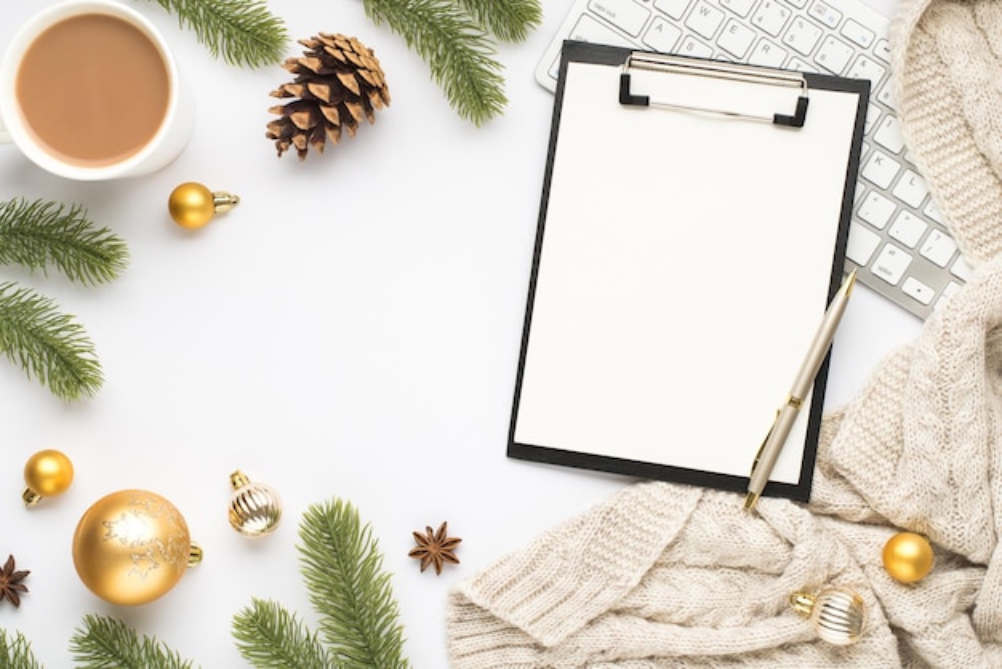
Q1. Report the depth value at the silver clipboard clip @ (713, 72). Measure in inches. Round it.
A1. 31 inches

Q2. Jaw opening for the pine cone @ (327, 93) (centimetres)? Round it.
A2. 6 centimetres

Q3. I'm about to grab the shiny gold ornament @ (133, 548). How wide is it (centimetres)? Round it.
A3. 6 centimetres

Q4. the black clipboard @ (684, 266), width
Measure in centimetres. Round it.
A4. 16 centimetres

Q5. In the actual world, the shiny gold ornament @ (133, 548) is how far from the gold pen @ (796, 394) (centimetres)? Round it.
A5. 35 centimetres

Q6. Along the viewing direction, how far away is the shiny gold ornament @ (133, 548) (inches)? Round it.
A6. 30 inches

